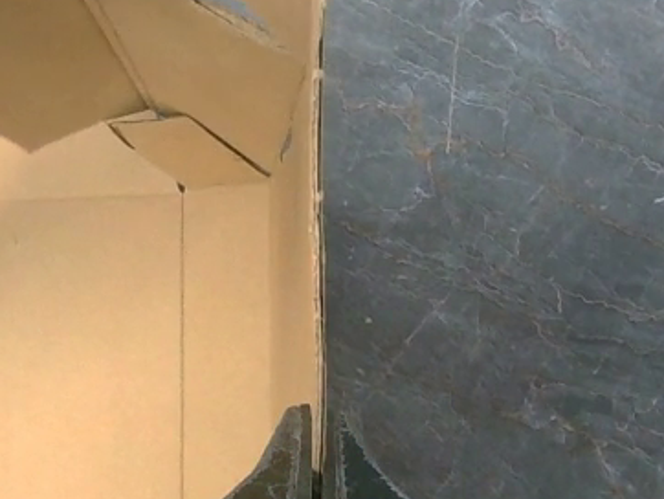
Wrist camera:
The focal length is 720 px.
Seen from the camera, pixel (463, 219) lies at a depth of 0.353 meters.
The segment joining pixel (107, 325) and pixel (463, 219) has a length of 0.186 meters.
In this photo, of pixel (294, 477) and pixel (490, 307), the more distant one is pixel (490, 307).
From where the picture was taken, pixel (520, 397) is about 0.327 meters away.
From where the picture was taken, pixel (107, 325) is about 0.362 meters away.
From the lens, pixel (509, 28) is about 0.364 meters away.
